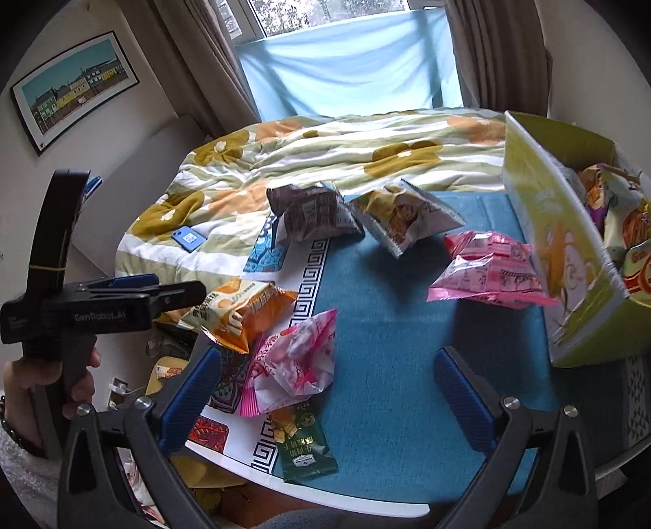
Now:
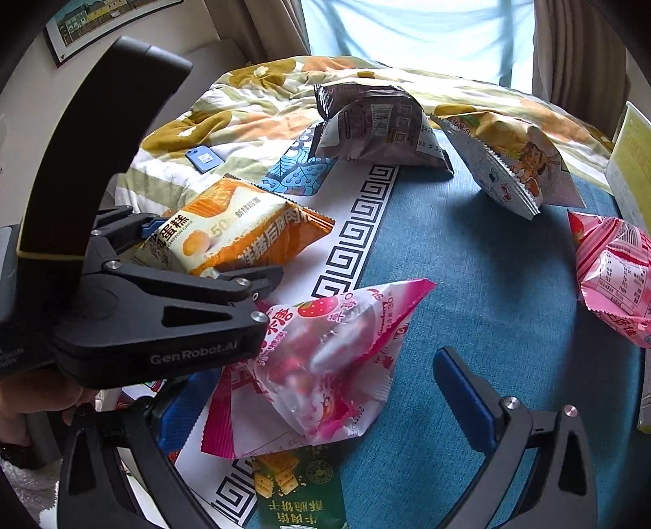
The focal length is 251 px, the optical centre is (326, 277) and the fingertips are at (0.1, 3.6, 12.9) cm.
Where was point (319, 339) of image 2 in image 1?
[290, 342]
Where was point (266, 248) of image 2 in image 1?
[261, 305]
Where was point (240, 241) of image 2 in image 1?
[247, 301]
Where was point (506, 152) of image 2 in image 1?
[383, 218]
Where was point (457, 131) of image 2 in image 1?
[355, 211]
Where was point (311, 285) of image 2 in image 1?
[287, 323]
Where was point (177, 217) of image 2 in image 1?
[211, 294]
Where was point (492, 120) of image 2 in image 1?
[374, 197]
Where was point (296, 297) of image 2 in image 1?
[280, 329]
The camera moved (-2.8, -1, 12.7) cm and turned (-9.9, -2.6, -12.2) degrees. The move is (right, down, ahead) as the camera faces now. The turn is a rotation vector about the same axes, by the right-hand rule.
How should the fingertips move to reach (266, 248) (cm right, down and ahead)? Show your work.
Same point in image 1: (261, 305)
Lens distortion: small
With the camera's turn undone = (261, 305) rotated by (9.9, 2.6, 12.2) degrees = (273, 249)
Disparity in x = 273 − 266 = 7 px, too small to triangulate
Estimated depth ≈ 14.1 cm
Right of the camera = (x − centre x) × depth / focal length = (266 − 326) × 14.1 / 251 = -3.4 cm
Down from the camera = (y − centre y) × depth / focal length = (248 − 277) × 14.1 / 251 = -1.6 cm
From the fingertips = (right, down, depth) − fingertips = (-3.4, -1.6, 14.1) − (0.1, 3.6, 12.9) = (-3.5, -5.2, 1.2) cm
Would closing now pinch that exact spot? no
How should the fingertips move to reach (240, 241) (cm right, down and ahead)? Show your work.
Same point in image 1: (247, 301)
Lens distortion: too large to triangulate
Estimated depth ≈ 12.7 cm
Right of the camera ≈ -4.6 cm
Down from the camera ≈ -1.9 cm
From the fingertips = (right, down, depth) − fingertips = (-4.6, -1.9, 12.7) − (0.1, 3.6, 12.9) = (-4.7, -5.5, -0.2) cm
Would closing now pinch that exact spot? no
